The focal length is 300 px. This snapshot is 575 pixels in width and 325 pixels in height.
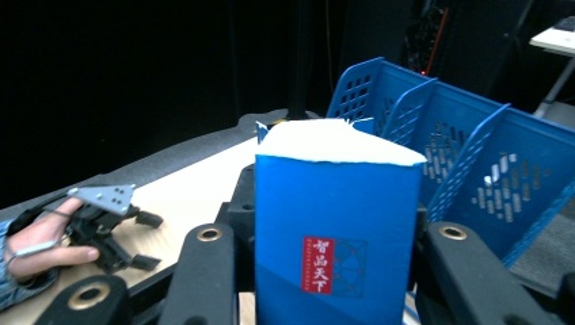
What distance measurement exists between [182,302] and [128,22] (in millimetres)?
1357

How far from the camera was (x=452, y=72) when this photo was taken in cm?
178.6

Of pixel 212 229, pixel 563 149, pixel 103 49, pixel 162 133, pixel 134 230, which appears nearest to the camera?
pixel 212 229

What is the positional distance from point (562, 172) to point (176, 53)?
136.8 cm

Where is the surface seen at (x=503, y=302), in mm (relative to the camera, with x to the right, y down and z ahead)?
(38, 25, 51)

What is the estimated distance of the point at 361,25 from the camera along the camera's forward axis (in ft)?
4.83

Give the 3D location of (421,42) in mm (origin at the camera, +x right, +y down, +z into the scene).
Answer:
(855, -764, 1868)

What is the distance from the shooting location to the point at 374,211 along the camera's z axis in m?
0.07

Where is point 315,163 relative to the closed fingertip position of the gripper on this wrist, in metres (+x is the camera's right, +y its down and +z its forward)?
(-0.003, -0.006, -0.048)

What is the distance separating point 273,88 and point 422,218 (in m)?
1.76

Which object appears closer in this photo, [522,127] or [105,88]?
[522,127]

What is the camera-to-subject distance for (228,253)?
6.6cm

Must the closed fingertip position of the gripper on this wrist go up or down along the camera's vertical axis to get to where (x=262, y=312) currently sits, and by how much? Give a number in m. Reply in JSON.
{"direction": "down", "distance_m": 0.031}

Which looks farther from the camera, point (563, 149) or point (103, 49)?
point (103, 49)

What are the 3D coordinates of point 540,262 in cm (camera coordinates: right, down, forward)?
(107.9, 42.6, 124.7)

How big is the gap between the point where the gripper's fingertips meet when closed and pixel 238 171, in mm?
530

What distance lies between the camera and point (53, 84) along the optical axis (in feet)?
3.51

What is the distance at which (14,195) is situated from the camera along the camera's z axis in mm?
1183

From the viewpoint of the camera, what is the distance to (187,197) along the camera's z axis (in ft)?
1.88

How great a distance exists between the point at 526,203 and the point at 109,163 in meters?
1.50

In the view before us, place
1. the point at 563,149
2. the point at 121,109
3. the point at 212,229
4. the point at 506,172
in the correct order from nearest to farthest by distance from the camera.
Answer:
the point at 212,229
the point at 563,149
the point at 506,172
the point at 121,109

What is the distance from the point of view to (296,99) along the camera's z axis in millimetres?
1725

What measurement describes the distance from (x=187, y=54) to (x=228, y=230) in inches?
56.81

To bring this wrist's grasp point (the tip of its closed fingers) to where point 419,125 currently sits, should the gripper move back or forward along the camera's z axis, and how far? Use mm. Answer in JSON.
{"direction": "forward", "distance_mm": 277}

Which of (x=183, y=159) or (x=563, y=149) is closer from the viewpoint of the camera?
(x=563, y=149)

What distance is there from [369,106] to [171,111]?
1.22m

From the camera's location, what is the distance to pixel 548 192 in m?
0.31
